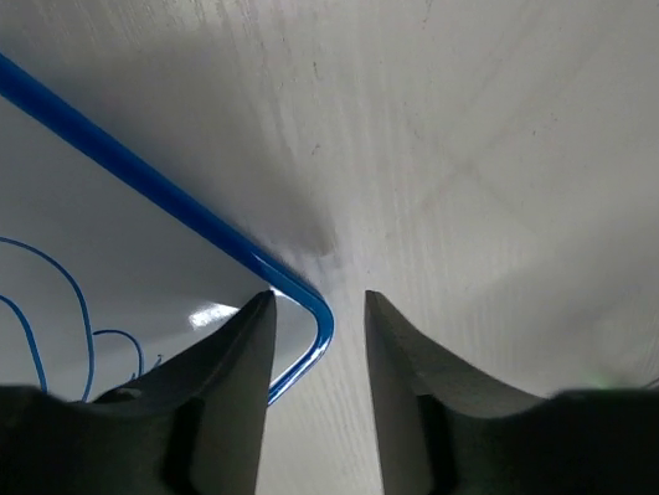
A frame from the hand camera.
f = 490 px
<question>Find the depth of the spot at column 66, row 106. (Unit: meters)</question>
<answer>0.107 m</answer>
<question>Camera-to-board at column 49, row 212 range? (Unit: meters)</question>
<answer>0.117 m</answer>
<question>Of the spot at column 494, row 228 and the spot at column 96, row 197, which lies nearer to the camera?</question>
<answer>The spot at column 96, row 197</answer>
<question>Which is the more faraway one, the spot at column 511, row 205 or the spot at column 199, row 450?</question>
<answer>The spot at column 511, row 205</answer>
